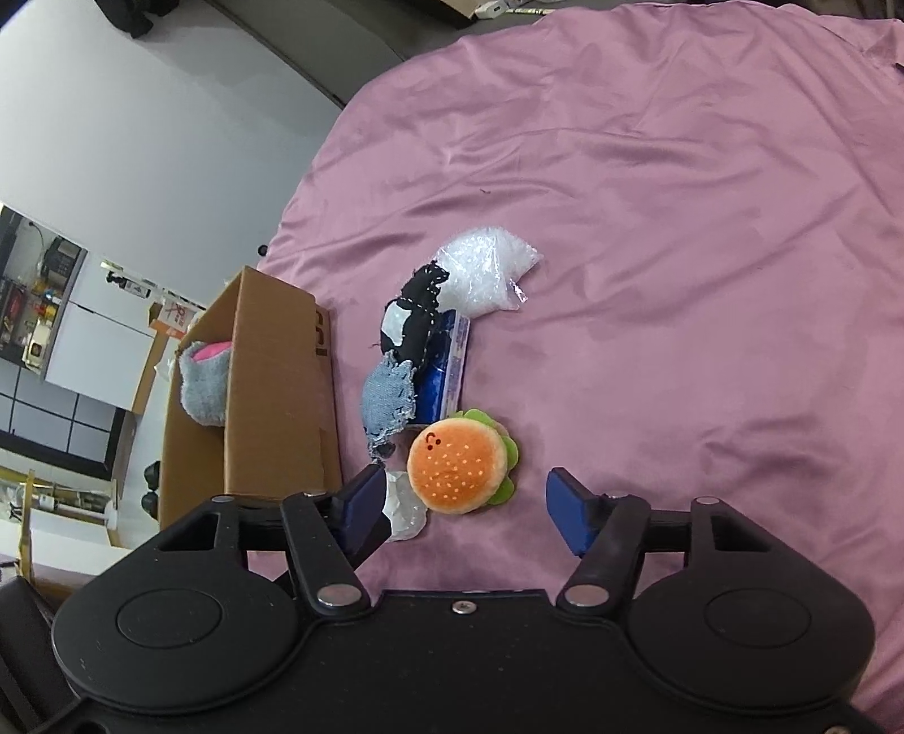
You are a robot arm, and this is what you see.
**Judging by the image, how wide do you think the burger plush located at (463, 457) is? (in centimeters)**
5.9 cm.

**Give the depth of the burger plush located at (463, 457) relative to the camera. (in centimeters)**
20.1 cm.

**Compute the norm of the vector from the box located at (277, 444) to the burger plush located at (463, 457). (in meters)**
0.130 m.

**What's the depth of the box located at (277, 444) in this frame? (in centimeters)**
25.1 cm.

